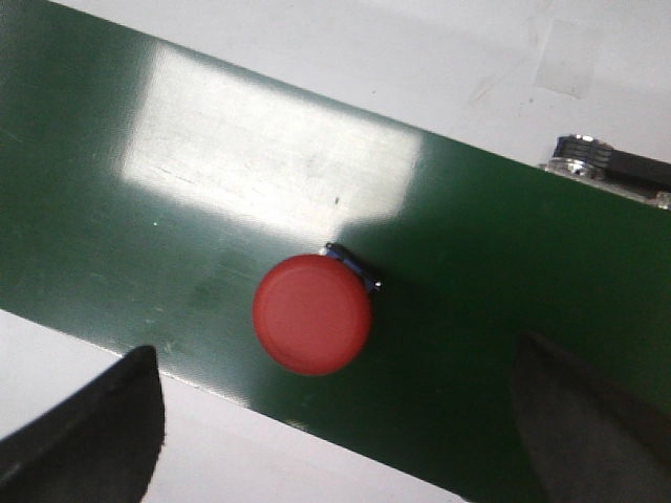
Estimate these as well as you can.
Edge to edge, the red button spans 3.6 centimeters.
